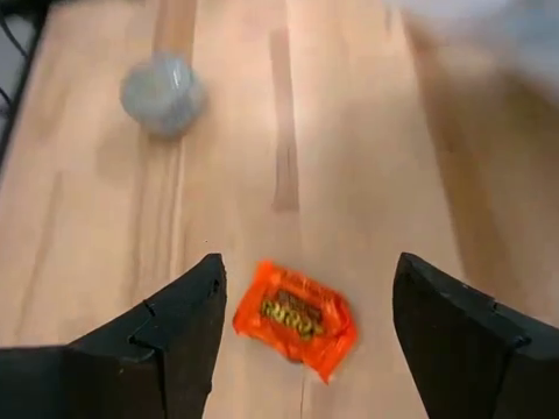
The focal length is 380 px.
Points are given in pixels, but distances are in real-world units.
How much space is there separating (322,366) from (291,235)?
8.6 cm

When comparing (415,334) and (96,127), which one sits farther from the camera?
(96,127)

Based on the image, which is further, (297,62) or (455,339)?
(297,62)

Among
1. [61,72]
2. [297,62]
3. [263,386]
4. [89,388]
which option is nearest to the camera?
[89,388]

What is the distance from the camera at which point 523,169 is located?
0.753 feet

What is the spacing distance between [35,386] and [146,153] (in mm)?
308

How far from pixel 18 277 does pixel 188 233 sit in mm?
157

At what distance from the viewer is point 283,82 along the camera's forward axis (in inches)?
12.23

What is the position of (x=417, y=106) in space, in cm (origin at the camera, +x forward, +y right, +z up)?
(26.7, 9.8, 7.3)

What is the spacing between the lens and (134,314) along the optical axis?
6.8 cm

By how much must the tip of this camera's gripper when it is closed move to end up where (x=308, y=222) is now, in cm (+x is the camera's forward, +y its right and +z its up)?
(14.7, 0.9, 1.0)

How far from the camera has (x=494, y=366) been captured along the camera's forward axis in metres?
0.062

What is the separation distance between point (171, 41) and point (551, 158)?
33.6 centimetres

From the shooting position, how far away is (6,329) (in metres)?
0.291

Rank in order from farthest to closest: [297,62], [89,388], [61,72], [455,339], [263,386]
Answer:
[61,72] → [297,62] → [263,386] → [455,339] → [89,388]

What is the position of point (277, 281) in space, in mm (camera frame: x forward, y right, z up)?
(235, -1, -44)

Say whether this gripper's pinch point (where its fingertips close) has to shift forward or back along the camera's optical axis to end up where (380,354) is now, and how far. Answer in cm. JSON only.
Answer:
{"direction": "forward", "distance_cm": 10.3}

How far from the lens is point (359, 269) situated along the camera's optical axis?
0.234 metres

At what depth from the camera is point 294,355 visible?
0.209 metres

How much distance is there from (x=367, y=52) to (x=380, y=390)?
242mm

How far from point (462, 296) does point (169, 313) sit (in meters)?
0.058

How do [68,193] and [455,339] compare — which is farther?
[68,193]

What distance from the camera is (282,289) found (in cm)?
23.1

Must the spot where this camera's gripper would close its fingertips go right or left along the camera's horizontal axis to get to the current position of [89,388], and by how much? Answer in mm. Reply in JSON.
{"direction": "left", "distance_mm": 31}

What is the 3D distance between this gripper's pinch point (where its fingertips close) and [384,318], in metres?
0.129

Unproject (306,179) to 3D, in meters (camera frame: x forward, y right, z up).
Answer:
(0.269, 0.019, 0.021)

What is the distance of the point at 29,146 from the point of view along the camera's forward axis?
1.223 ft
